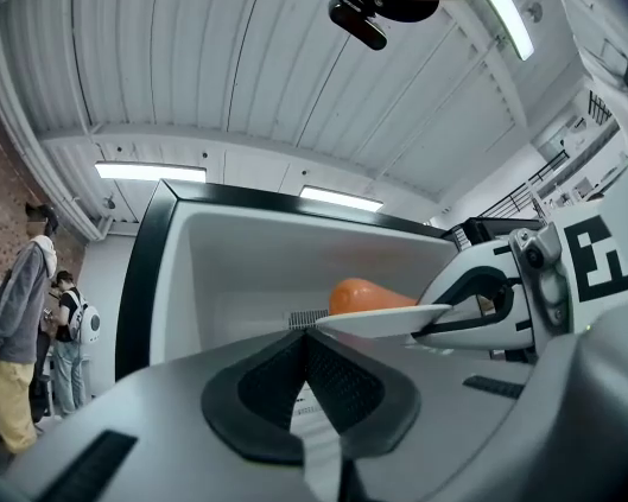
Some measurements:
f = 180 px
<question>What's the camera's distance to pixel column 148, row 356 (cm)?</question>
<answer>around 6.8 cm</answer>
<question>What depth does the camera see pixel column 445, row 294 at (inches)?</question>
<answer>around 5.5 in</answer>
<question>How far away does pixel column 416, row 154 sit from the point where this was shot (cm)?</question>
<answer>around 204.9 cm</answer>
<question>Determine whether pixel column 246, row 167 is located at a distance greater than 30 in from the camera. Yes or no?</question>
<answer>yes</answer>
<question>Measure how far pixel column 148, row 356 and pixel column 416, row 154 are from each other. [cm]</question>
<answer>around 279.9 cm</answer>
